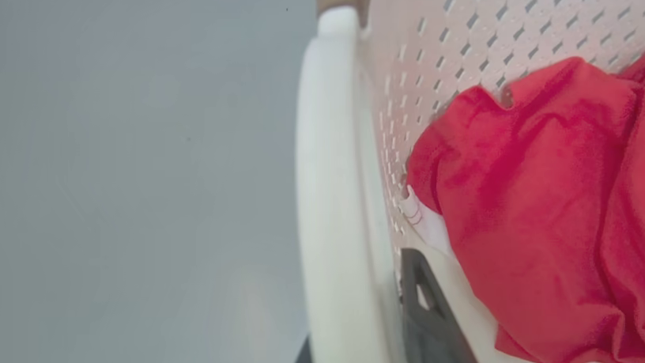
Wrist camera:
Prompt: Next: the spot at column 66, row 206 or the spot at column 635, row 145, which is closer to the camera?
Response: the spot at column 635, row 145

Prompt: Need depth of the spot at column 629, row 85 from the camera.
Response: 6.6 inches

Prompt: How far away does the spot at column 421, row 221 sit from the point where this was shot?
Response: 7.4 inches

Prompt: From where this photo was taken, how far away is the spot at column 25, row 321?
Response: 8.4 inches

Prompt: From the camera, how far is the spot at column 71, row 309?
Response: 8.4 inches

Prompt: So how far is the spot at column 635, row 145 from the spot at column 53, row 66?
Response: 11.8 inches

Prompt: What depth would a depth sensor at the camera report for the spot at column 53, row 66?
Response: 9.5 inches

